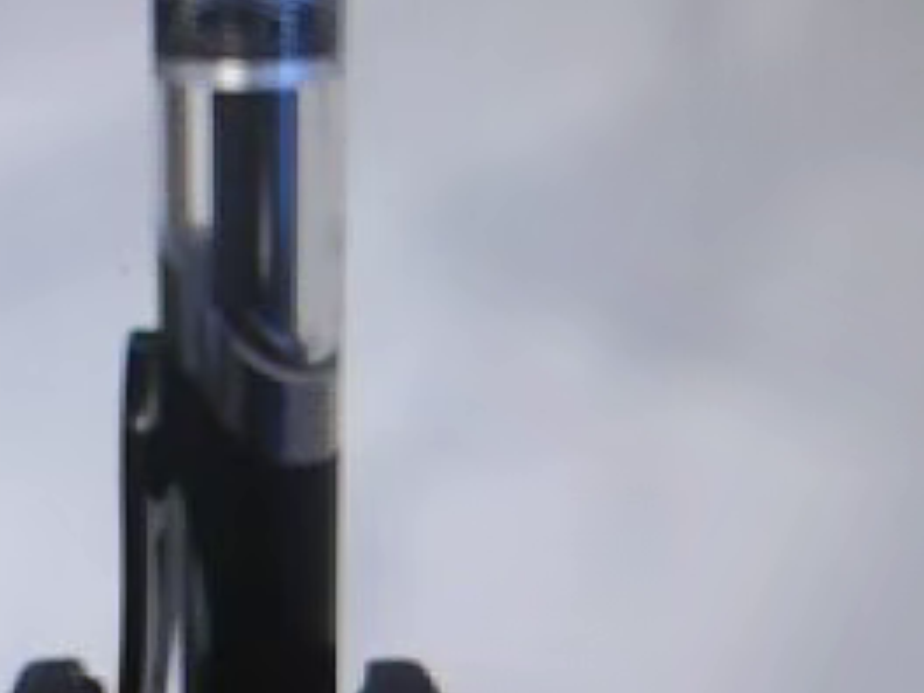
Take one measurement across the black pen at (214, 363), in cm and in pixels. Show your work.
True size ~ 1.3 cm
Edges: (126, 361), (339, 367)
Apparent size = sqrt((339 - 126)**2 + (367 - 361)**2) = 213 px
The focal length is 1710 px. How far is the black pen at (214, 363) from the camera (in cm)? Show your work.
Distance = focal length * true size / apparent size = 1710 * 1.3 / 213 = 10.4 cm
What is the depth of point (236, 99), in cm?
9.5
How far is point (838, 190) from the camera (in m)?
0.390
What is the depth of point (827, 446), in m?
0.378
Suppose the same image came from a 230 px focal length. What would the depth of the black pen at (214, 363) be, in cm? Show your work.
Distance = focal length * true size / apparent size = 230 * 1.3 / 213 = 1.4 cm
